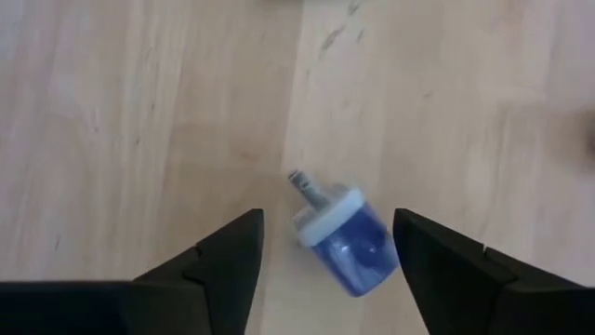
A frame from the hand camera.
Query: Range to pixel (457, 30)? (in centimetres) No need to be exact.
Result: ~16 cm
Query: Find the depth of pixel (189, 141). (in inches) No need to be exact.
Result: ~5 in
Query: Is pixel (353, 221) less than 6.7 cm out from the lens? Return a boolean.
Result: false
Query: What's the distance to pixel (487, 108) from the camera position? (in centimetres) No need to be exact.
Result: ~16 cm
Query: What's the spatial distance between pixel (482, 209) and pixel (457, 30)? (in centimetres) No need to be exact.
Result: ~9 cm
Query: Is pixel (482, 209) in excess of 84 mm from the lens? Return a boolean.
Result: true
